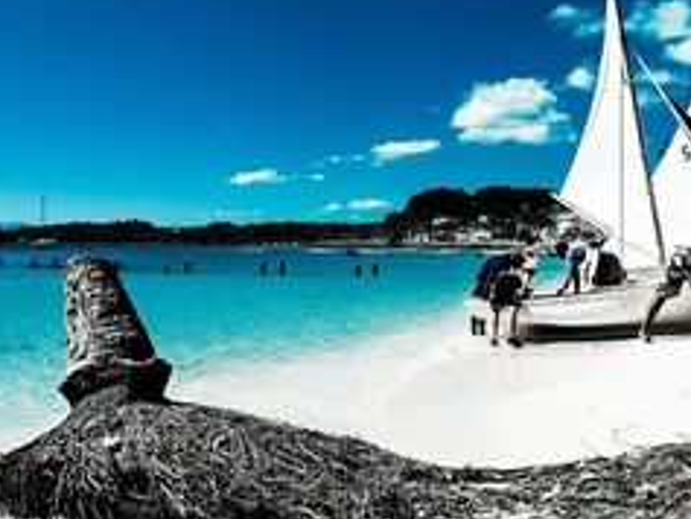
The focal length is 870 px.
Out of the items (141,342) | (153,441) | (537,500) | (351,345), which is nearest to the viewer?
(537,500)

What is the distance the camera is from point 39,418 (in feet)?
37.1

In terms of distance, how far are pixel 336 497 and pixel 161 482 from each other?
1063mm

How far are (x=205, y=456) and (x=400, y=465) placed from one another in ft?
3.70

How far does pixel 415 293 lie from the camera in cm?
4348

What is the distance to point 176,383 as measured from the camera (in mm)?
14533

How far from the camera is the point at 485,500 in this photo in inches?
175

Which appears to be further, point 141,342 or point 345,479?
point 141,342

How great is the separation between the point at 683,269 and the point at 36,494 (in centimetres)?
1474

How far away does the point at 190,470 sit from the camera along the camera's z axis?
491cm

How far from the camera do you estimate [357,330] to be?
24.3m

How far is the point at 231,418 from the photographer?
5535mm

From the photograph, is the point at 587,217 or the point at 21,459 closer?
the point at 21,459

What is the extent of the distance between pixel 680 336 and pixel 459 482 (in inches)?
561

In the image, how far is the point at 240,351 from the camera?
750 inches

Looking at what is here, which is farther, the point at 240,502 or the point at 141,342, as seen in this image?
the point at 141,342

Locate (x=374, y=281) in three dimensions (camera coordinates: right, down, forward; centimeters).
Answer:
(159, 139, 5615)

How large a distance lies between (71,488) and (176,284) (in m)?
48.2

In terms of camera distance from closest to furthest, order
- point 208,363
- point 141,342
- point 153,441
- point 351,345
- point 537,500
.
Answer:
1. point 537,500
2. point 153,441
3. point 141,342
4. point 208,363
5. point 351,345

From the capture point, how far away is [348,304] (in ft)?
114

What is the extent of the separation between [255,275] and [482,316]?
159 ft

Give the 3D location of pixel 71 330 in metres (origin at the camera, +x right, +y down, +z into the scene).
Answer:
(-2.30, 0.60, 7.02)

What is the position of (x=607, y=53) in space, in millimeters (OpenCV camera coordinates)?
(5921, -4770, 21657)
